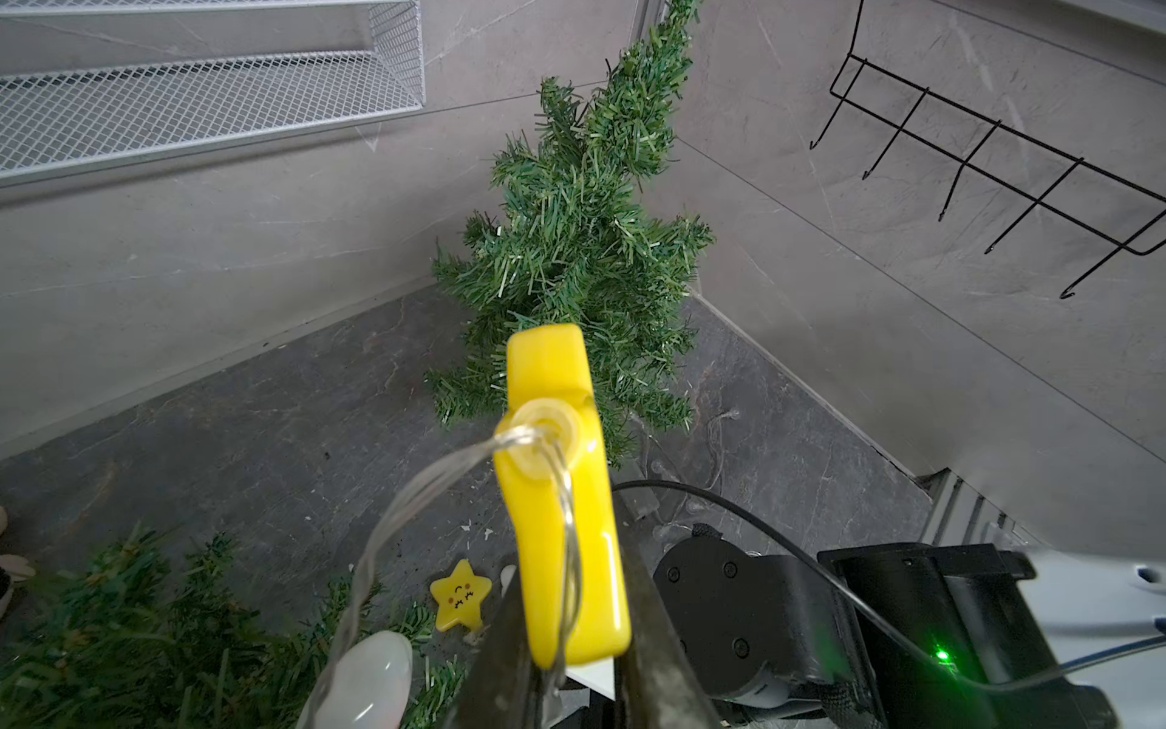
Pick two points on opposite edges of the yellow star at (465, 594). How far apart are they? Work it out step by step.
Real size ≈ 5.3 cm
Opposite edges: (433, 595), (488, 594)
Size in the image = √((488 - 433)² + (595 - 594)²) = 55 px
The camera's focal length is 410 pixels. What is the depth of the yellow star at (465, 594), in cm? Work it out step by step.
Distance from the camera = focal length × real size / size in the image = 410 × 5.3 / 55 = 39.5 cm
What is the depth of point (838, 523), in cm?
52.2
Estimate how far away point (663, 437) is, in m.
0.553
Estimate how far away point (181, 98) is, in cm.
32.8
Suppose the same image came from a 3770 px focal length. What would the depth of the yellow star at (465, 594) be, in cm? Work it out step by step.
Distance from the camera = focal length × real size / size in the image = 3770 × 5.3 / 55 = 363.3 cm
